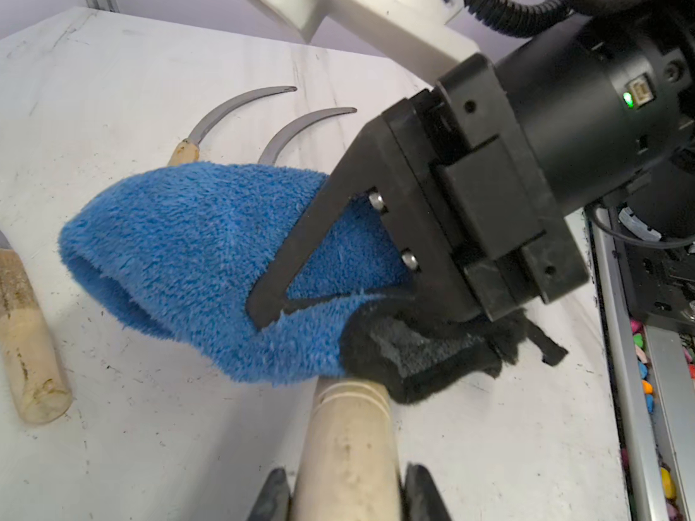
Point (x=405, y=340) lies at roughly 0.147 meters from the camera.
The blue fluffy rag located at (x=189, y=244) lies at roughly 0.150 meters from the camera.
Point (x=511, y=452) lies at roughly 0.226 meters from the camera.
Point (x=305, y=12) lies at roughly 0.139 meters from the camera.
